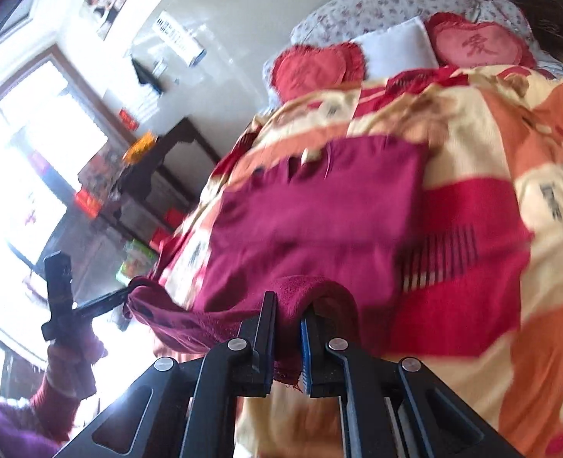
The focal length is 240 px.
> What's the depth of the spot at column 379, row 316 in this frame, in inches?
About 8.2 inches.
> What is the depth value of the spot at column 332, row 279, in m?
Estimated at 0.267 metres.
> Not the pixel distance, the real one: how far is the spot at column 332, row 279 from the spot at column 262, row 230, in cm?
Around 14.9 centimetres, point to point.
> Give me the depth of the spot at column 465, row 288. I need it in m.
Looks like 0.169 metres.
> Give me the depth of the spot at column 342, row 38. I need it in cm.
Around 71.5 centimetres.
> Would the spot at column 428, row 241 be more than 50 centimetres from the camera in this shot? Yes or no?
no
